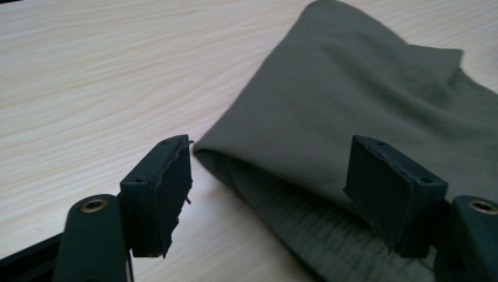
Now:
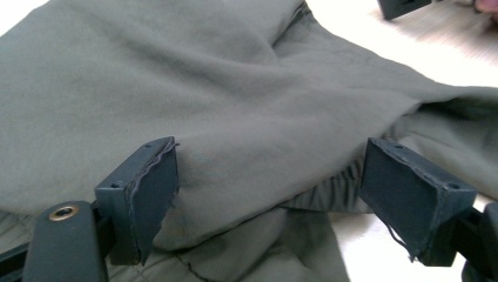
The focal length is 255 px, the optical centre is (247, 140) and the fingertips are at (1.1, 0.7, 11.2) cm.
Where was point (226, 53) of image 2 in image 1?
[418, 95]
